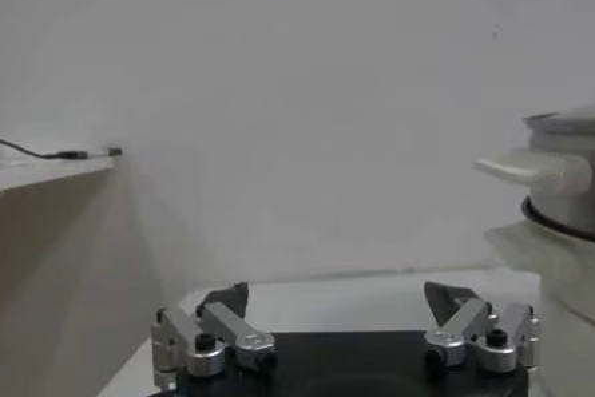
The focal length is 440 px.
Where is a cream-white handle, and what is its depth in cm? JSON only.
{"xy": [548, 171], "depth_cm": 26.9}
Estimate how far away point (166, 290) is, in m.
0.683
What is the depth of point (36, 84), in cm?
65.4
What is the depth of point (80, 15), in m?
0.633
